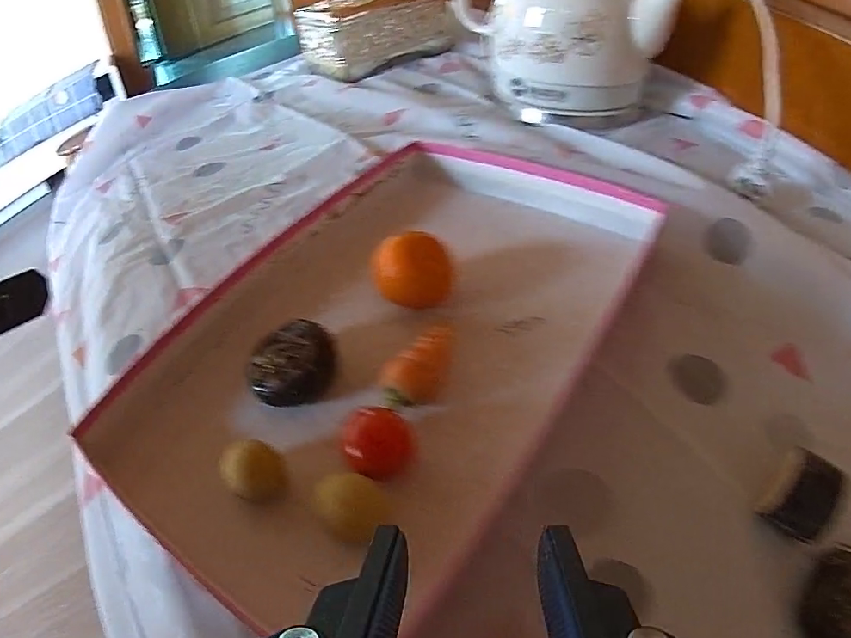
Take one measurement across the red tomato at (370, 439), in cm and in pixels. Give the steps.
True size ≈ 3.1 cm
Endpoints: (344, 427), (413, 459)
Size in pixels = √((413 − 344)² + (459 − 427)²) = 76 px
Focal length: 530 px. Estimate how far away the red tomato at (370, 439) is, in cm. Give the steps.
Depth = focal length × true size / size in pixels = 530 × 3.1 / 76 = 21.6 cm
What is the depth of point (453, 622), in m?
0.183
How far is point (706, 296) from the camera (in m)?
0.282
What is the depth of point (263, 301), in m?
0.289
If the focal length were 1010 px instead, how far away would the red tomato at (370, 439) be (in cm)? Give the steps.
Depth = focal length × true size / size in pixels = 1010 × 3.1 / 76 = 41.2 cm
